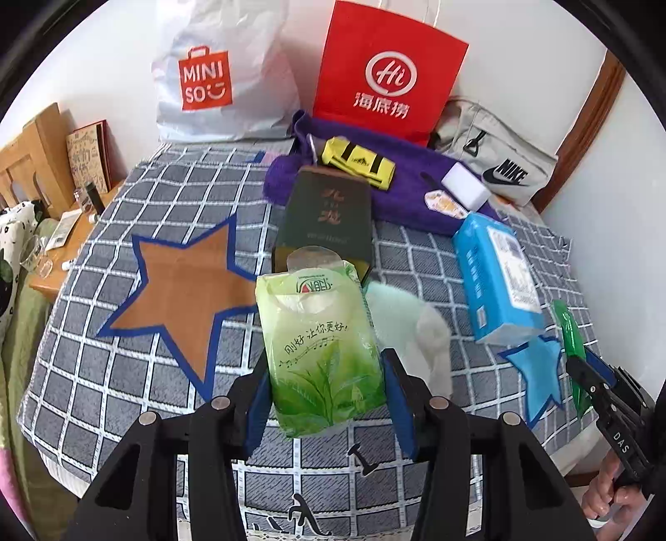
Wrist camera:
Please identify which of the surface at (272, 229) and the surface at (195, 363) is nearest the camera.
The surface at (195, 363)

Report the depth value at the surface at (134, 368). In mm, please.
165 mm

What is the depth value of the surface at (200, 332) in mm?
197 mm

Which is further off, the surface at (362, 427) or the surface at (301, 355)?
The surface at (362, 427)

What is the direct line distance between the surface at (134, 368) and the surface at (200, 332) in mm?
72 mm

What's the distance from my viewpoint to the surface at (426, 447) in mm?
61 mm

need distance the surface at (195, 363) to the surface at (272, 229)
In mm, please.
159 mm

